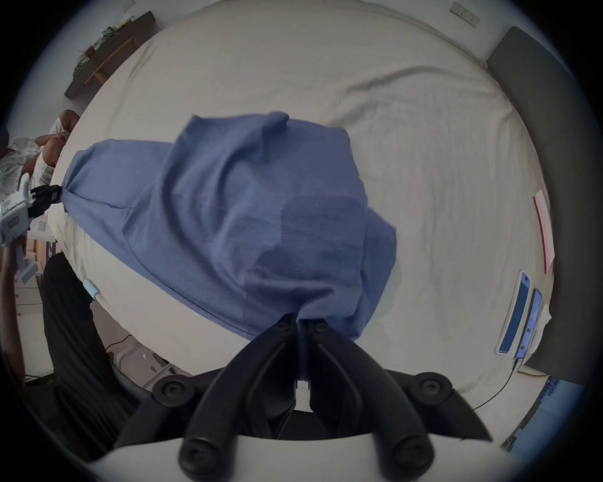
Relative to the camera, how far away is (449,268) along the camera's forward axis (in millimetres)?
153

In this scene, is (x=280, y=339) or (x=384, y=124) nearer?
(x=280, y=339)

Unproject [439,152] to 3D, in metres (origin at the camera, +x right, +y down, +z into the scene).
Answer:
(0.176, -0.113, 0.164)

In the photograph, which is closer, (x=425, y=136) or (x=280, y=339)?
(x=280, y=339)

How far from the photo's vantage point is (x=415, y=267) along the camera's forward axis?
0.516ft

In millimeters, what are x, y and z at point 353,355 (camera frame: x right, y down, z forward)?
(23, 49, 66)

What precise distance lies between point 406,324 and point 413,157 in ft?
0.596

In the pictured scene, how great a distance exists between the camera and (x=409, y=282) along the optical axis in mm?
156

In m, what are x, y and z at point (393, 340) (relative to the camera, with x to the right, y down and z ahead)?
(0.095, 0.101, 0.150)

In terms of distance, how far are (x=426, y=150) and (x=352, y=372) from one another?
0.236m

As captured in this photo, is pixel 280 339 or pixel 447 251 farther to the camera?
pixel 447 251

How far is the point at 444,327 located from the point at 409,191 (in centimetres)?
16.2

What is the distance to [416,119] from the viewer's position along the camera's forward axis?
0.168 metres

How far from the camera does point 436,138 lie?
0.547 ft

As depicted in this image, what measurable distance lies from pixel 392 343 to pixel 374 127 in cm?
24.1

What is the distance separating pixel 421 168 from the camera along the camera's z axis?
0.163 m

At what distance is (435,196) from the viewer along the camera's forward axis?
16.0 centimetres

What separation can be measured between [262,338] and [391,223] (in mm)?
153

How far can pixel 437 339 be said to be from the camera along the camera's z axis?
0.147 meters

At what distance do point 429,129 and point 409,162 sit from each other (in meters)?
0.080

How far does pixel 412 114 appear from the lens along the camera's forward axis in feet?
0.554
